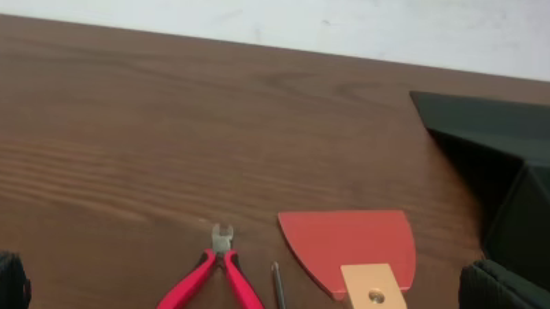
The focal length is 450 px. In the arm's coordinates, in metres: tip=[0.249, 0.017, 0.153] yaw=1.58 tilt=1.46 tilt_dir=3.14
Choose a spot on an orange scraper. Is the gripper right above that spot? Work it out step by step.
Orange scraper: pixel (354, 250)
Going straight down, the gripper lands: below the picture
Offset right in the picture ≈ 0.086 m
Offset up in the picture ≈ 0.149 m
Picture right, in the arm's axes = (cos(yaw), sin(yaw)) = (cos(1.58), sin(1.58)) = (-0.009, 1.000)
Picture up, in the arm's axes = (-sin(yaw), cos(yaw)) = (-1.000, -0.009)
Move = offset right * picture right + offset up * picture up = 0.086 * (-0.009, 1.000) + 0.149 * (-1.000, -0.009) = (-0.150, 0.085) m
Goal = tip + move = (0.249, 0.017) + (-0.150, 0.085) = (0.099, 0.102) m
Distance to move = sqrt((-0.150)^2 + 0.085^2) = 0.172 m
Lined up (within 0.02 m)? 0.172 >= 0.02, so no
